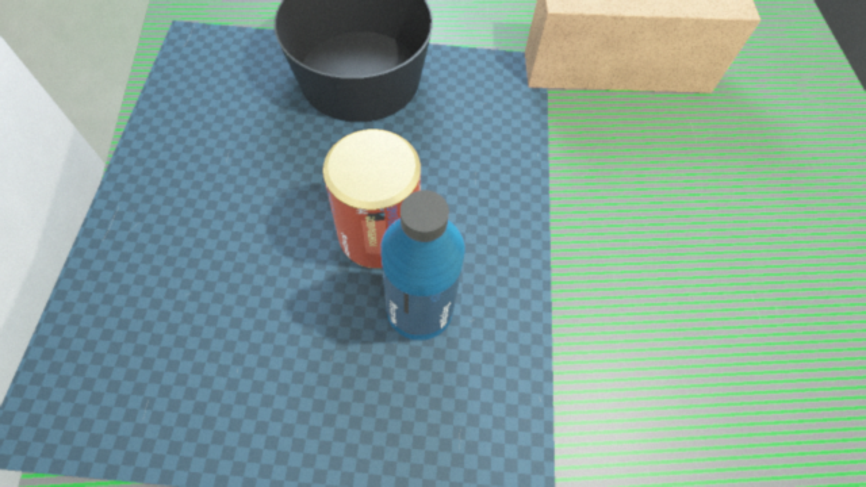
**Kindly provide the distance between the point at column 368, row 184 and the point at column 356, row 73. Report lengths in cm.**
24.4

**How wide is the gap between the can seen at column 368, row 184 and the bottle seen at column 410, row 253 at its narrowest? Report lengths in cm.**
1.7

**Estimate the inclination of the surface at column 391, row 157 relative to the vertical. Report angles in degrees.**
90

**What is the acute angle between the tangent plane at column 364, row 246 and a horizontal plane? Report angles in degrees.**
90

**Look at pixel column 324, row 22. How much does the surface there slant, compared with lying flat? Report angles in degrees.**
81

